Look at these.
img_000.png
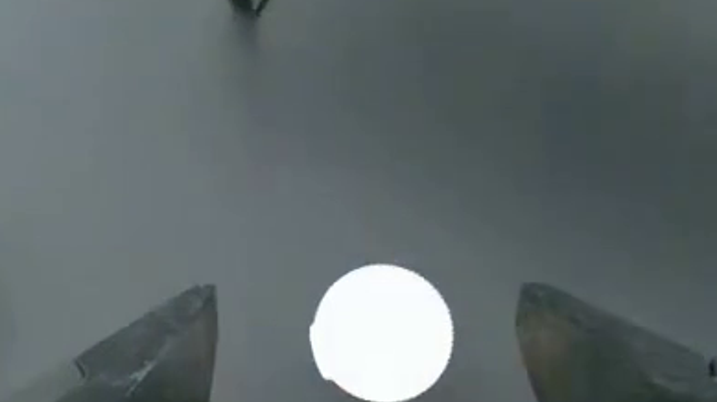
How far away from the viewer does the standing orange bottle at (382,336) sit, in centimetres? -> about 11.5 cm
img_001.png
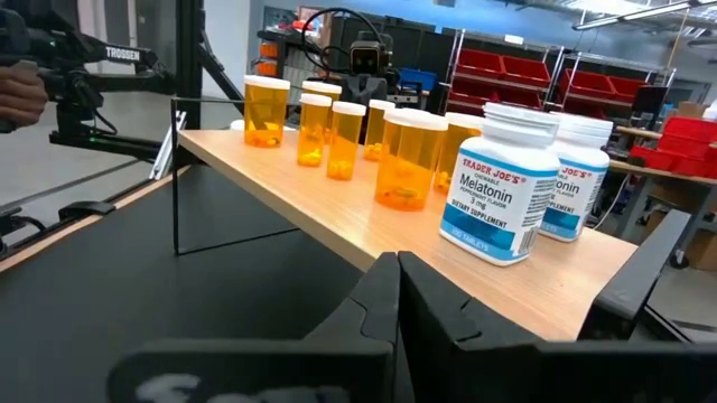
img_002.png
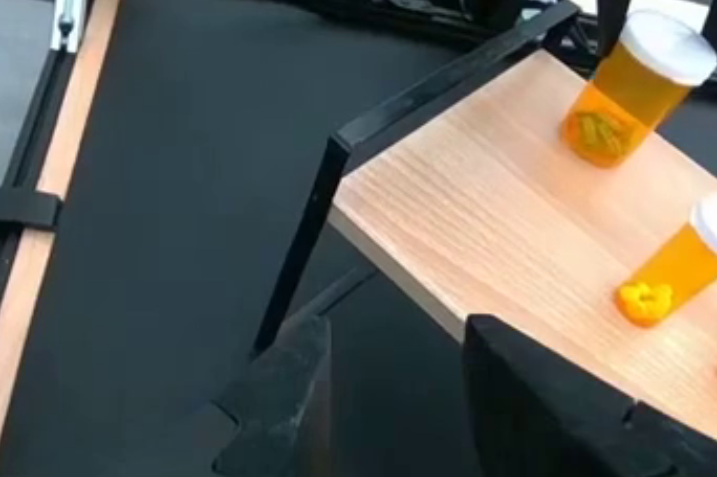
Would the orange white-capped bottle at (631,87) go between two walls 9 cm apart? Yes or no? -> yes
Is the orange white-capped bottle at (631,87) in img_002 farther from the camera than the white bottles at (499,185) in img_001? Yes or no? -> yes
